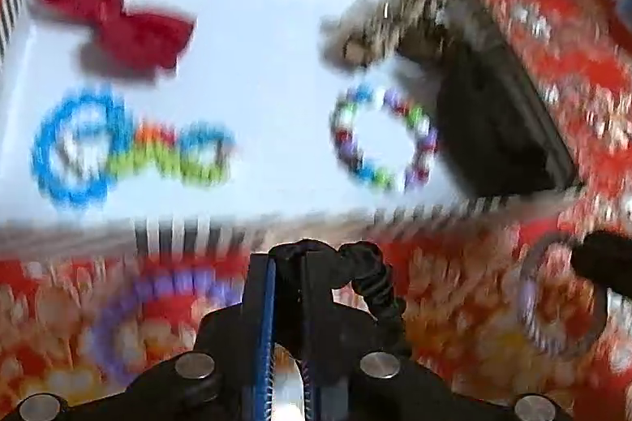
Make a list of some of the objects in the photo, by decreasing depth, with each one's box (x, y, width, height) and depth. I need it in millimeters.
- colorful beaded bracelet: [330, 85, 108, 106], 301 mm
- colorful beaded bracelet: [31, 92, 203, 115], 244 mm
- blue beaded bracelet: [31, 92, 102, 116], 231 mm

